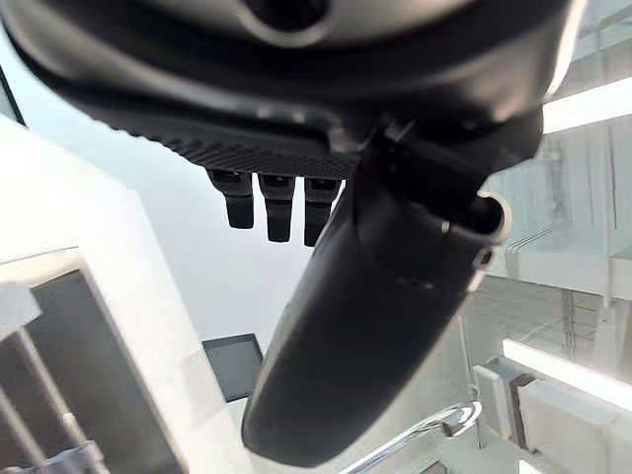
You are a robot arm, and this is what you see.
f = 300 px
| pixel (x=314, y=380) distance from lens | 2.6 in |
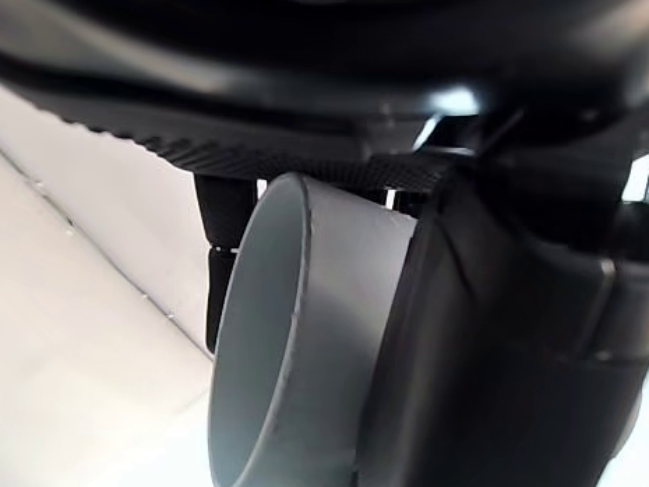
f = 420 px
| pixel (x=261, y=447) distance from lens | 3.2 in |
